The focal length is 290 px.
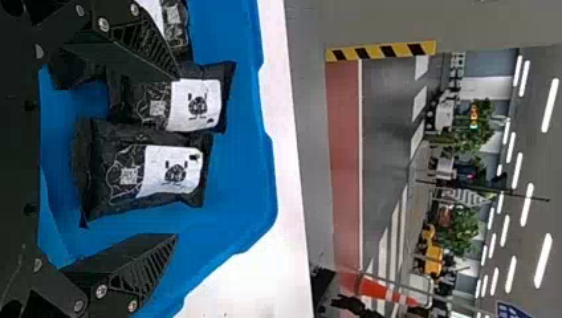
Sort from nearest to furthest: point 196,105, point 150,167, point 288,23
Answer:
point 150,167 < point 196,105 < point 288,23

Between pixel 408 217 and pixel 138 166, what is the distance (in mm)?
7892

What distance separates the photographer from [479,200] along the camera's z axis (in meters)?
10.127

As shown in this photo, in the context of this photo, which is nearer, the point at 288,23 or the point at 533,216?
the point at 288,23

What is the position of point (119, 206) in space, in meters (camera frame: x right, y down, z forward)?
(-0.141, 0.042, 0.249)

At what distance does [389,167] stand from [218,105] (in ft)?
16.288

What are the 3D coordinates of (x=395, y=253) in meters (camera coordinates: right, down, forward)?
(2.484, 2.087, 6.201)

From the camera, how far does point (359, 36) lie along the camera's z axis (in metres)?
2.106

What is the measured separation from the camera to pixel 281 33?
1.609 ft

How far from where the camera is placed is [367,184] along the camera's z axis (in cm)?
391.1

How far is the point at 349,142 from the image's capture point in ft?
10.391

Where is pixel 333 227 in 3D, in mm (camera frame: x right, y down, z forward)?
(532, 710, 2930)

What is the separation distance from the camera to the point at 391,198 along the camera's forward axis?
17.574ft

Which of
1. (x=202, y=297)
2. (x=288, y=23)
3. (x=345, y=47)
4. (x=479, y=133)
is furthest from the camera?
(x=479, y=133)

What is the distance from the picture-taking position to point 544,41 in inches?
62.72

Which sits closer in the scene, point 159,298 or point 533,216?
point 159,298

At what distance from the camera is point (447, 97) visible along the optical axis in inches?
357.35

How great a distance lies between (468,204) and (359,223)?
345.98 inches

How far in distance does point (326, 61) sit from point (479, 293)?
38.555ft

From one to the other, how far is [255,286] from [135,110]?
0.367 m

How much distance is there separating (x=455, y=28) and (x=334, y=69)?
1053mm

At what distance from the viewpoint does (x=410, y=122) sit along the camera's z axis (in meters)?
6.294

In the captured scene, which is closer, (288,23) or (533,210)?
(288,23)
